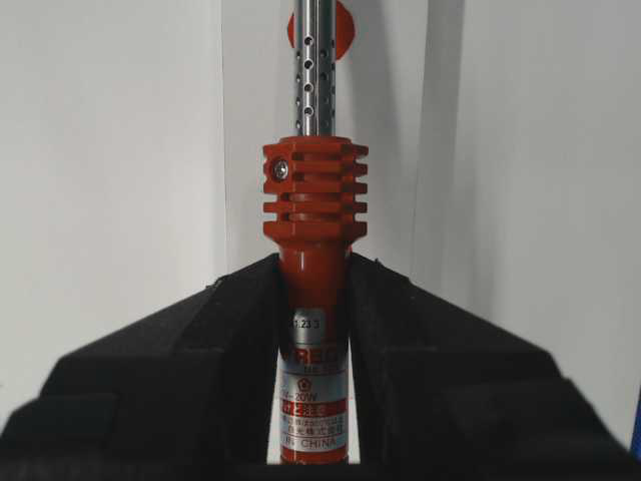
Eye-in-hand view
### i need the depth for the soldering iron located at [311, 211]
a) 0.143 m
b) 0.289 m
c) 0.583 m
a

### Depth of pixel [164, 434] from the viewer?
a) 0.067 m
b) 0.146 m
a

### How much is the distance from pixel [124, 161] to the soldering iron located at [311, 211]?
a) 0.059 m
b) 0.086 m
b

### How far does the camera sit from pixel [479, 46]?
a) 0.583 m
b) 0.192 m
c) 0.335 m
b

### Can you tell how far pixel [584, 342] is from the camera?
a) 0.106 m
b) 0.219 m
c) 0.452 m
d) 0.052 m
b

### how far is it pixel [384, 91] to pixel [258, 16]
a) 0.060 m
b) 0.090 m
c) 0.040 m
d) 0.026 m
c

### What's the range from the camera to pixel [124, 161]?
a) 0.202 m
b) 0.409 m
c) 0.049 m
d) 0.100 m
a

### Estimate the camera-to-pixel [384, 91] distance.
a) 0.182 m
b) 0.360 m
a

